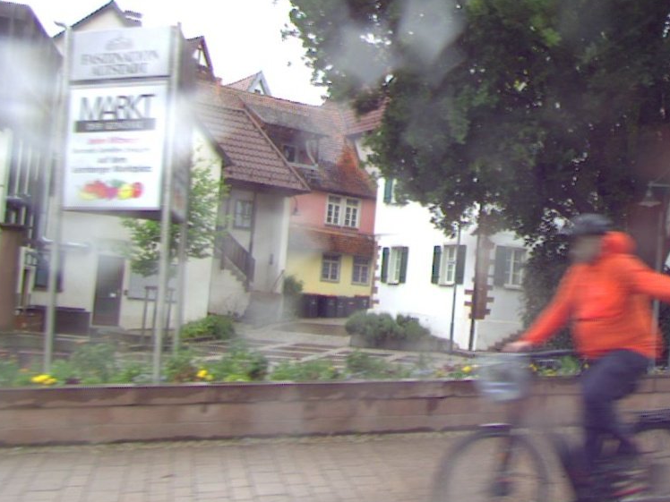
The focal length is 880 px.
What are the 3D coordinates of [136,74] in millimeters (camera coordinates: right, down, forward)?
(-2134, -1860, 10099)

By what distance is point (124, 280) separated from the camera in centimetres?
3071

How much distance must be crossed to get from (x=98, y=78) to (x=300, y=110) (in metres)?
37.4

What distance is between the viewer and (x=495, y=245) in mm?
28748

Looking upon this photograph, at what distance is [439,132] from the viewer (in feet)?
43.8

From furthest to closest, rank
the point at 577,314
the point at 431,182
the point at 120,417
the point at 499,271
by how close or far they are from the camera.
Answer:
the point at 499,271, the point at 431,182, the point at 577,314, the point at 120,417

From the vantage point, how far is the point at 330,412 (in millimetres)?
8204

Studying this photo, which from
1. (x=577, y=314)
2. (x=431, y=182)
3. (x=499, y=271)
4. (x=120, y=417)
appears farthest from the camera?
(x=499, y=271)

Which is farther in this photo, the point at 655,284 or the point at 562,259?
the point at 562,259

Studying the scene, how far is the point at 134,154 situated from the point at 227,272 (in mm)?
26551

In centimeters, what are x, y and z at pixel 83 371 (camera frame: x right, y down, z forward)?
(-234, 111, 874)

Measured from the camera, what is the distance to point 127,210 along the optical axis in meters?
9.99

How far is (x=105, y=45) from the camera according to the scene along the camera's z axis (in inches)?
368

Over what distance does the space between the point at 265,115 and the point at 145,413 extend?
117 ft

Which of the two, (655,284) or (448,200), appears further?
(448,200)

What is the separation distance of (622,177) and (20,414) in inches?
375

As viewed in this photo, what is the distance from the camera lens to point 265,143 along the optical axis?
120ft

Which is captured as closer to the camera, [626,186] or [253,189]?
[626,186]

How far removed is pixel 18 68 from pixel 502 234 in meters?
15.1

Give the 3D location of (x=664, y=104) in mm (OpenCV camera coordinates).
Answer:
(4750, -2048, 12278)

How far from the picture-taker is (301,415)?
819 cm

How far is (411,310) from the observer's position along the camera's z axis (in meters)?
30.4

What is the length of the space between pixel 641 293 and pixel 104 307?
1057 inches
